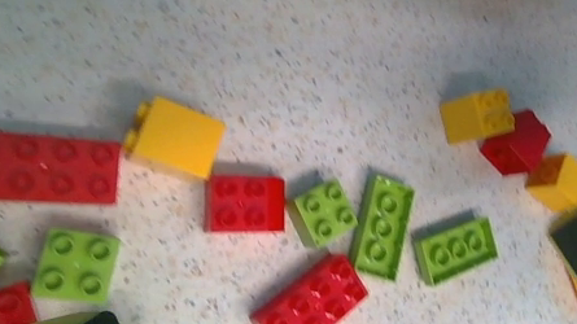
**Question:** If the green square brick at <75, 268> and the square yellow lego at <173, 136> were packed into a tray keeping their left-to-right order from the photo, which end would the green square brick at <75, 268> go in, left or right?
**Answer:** left

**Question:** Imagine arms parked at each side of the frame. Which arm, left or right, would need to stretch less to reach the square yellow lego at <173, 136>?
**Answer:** left

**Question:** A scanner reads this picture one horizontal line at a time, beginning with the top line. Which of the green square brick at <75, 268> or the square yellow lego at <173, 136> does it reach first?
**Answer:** the square yellow lego

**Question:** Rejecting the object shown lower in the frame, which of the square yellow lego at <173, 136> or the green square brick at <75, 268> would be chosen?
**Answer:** the square yellow lego

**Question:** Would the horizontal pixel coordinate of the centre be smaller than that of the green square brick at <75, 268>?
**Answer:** no

